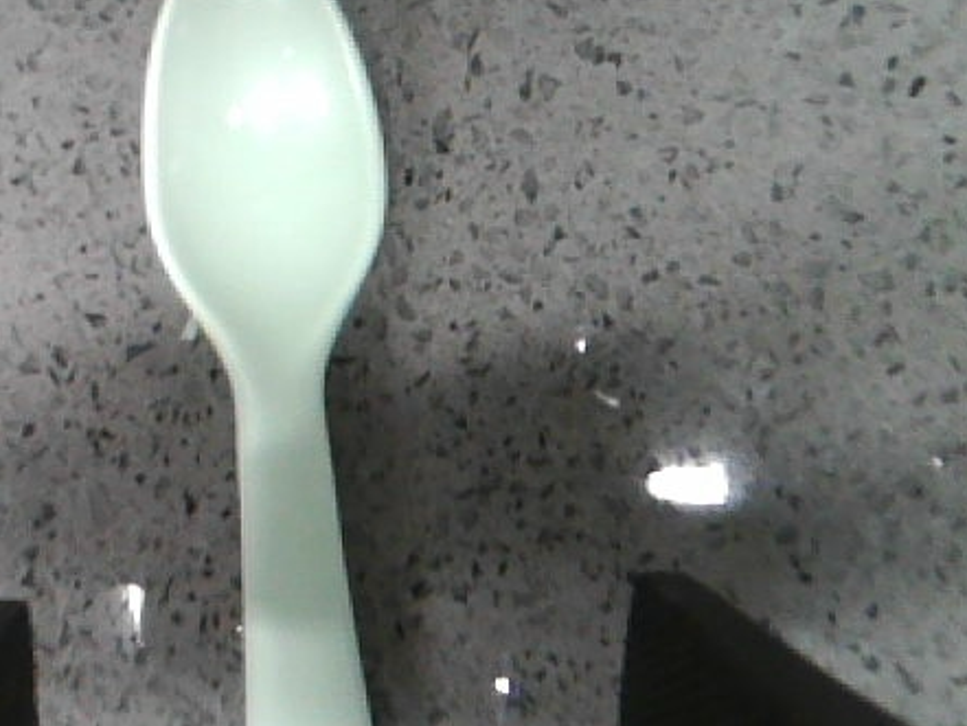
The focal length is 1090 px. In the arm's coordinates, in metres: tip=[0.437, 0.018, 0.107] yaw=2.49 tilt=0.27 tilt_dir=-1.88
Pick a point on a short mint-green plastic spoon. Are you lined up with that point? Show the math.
Short mint-green plastic spoon: pixel (264, 141)
Where the gripper would land: (344, 572)
Error right in the image ≈ -0.013 m
Error up in the image ≈ 0.059 m
Image right, in the arm's axes = (cos(yaw), sin(yaw)) = (cos(2.49), sin(2.49)) = (-0.795, 0.606)
Image up, in the arm's axes = (-sin(yaw), cos(yaw)) = (-0.606, -0.795)
Move = error right · image right + error up · image up = -0.013 · (-0.795, 0.606) + 0.059 · (-0.606, -0.795) = (-0.025, -0.055) m
Target = tip + move = (0.437, 0.018) + (-0.025, -0.055) = (0.412, -0.037) m
Distance to move = √((-0.025)² + (-0.055)²) = 0.060 m
Lined up (within 0.02 m)? 0.060 ≥ 0.02, so no
